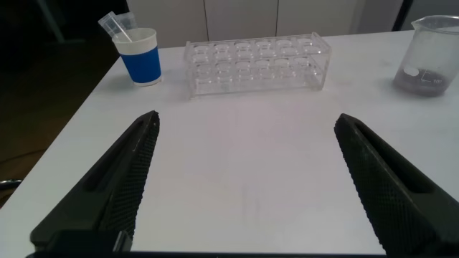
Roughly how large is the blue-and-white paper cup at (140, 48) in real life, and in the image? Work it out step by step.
Actual size ≈ 10.8 cm
Endpoints: (131, 29), (156, 82)
Size in the image = sqrt((156 - 131)^2 + (82 - 29)^2) = 59 px
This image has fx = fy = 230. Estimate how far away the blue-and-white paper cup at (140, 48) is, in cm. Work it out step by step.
Distance = focal length * actual size / size in the image = 230 * 10.8 / 59 = 42.1 cm
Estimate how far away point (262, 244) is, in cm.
21.6
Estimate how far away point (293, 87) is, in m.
0.42
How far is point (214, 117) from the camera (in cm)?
36.9
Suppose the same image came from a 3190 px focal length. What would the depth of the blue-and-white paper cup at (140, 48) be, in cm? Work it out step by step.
Distance = focal length * actual size / size in the image = 3190 * 10.8 / 59 = 583.9 cm
